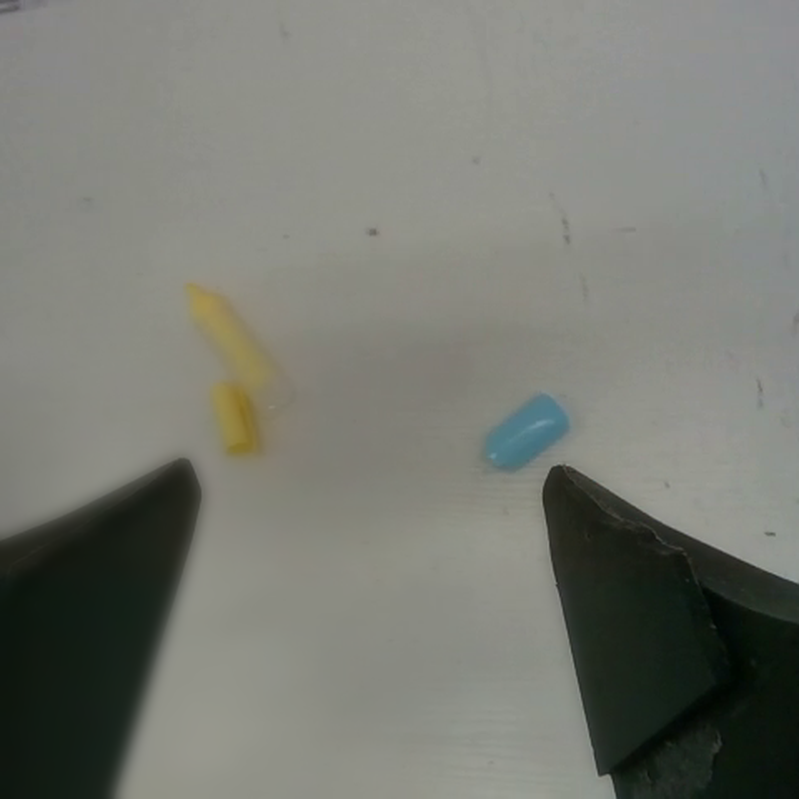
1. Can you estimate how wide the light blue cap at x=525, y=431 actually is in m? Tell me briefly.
Somewhere near 0.025 m.
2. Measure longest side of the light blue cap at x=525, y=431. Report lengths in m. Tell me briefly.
Maybe 0.046 m.
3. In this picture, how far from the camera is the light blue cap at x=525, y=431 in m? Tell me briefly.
Around 0.334 m.
